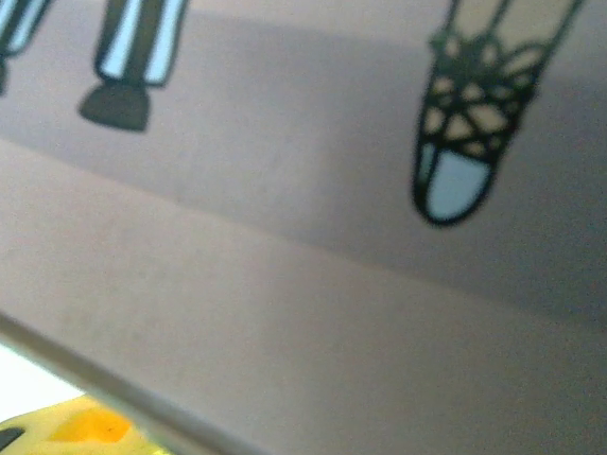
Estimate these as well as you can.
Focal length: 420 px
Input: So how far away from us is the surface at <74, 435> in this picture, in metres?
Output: The camera is 0.057 metres from the surface at <74, 435>.
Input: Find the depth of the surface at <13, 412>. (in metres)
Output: Approximately 0.134 metres.
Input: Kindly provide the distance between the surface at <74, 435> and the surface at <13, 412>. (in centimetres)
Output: The distance is about 10.6 centimetres.
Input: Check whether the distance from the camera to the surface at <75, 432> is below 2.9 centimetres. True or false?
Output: False.
